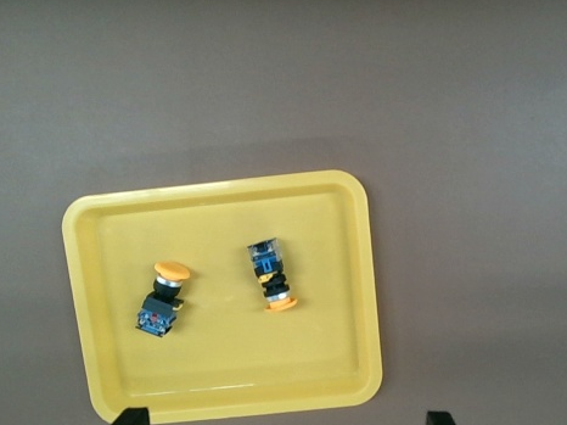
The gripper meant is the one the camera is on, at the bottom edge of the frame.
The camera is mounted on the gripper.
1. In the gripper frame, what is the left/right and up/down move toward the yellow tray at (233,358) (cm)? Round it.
9 centimeters to the left, 11 centimeters down
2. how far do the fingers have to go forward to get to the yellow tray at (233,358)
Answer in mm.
Around 384 millimeters
